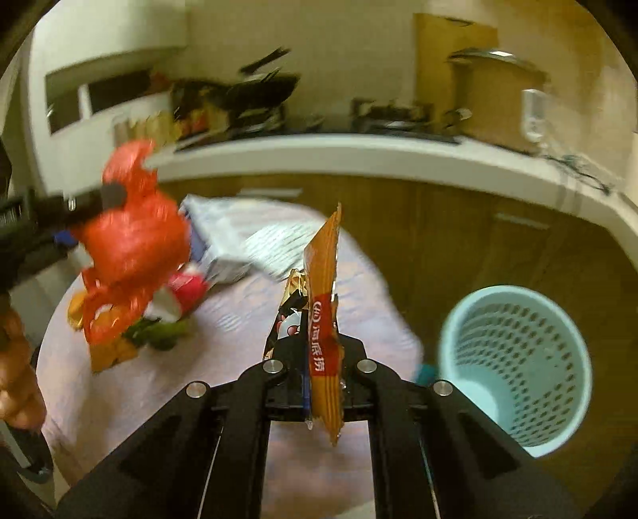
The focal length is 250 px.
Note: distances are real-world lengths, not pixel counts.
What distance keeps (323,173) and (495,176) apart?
0.30 metres

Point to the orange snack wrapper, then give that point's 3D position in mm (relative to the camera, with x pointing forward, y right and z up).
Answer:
(324, 319), at (85, 2, -21)

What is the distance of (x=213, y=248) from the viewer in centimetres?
25.1

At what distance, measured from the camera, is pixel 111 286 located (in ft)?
0.31

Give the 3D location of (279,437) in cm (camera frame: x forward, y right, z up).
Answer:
(15.4, -3.1, -13.9)

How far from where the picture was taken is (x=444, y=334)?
270mm

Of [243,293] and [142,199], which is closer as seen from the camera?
[142,199]

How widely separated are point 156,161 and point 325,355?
28.52 inches

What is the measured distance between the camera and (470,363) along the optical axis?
40.2 centimetres

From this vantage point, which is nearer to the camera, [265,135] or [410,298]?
[265,135]

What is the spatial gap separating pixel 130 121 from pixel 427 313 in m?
1.11

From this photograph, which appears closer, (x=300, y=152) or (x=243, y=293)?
(x=243, y=293)

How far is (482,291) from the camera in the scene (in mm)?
312

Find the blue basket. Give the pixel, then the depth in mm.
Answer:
(514, 371), 330 mm

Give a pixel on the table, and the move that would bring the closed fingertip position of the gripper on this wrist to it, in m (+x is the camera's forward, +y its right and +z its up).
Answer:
[216,353], offset (0.089, -0.104, -0.057)

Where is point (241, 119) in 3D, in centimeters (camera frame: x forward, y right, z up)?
(64.8, -24.2, 43.6)

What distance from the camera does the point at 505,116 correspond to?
343mm

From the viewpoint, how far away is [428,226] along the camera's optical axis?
1.376 feet

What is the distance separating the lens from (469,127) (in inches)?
16.91

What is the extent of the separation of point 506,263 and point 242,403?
1.743 ft
